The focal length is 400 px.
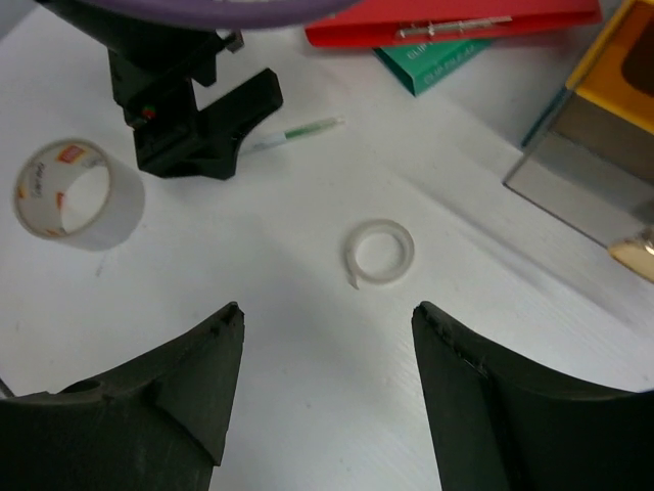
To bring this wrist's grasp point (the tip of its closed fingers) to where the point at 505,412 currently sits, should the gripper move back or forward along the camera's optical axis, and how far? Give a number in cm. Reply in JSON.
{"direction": "back", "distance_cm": 7.7}

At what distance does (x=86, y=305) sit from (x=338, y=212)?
0.740 ft

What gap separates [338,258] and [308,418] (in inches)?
4.87

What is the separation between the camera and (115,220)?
32.2 cm

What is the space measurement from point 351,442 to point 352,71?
0.308 metres

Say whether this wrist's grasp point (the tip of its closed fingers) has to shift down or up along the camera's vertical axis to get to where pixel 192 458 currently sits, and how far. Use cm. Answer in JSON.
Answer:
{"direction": "down", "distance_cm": 2.6}

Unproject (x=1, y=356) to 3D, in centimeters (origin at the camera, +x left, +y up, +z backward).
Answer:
(27.6, -9.0, -33.2)

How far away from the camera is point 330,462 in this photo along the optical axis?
29.1cm

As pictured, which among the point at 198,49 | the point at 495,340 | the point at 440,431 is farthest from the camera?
the point at 495,340

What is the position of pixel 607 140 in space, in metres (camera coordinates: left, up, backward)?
(-0.182, 0.071, -0.263)

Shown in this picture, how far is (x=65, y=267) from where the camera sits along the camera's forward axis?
0.343m

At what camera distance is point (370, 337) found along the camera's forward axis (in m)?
0.308

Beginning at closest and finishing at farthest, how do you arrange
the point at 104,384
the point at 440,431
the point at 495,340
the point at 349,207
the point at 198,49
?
the point at 104,384, the point at 440,431, the point at 198,49, the point at 495,340, the point at 349,207

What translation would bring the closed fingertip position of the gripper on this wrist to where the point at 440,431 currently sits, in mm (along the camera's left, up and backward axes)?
(-33, -28, 36)

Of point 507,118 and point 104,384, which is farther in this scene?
point 507,118

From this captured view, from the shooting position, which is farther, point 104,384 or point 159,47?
point 159,47

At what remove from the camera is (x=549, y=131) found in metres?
0.291

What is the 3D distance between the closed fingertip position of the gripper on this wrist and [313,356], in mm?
171

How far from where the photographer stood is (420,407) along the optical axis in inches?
11.55

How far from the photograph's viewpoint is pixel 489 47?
1.153ft

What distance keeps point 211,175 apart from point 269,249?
7.4cm

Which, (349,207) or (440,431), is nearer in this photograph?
(440,431)

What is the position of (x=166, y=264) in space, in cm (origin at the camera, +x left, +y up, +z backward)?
(13.9, -1.3, -33.6)

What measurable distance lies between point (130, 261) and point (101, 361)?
84 millimetres

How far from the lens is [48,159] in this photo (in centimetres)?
32.9

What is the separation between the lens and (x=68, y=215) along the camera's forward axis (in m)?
0.355

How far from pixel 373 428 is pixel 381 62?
12.00 inches
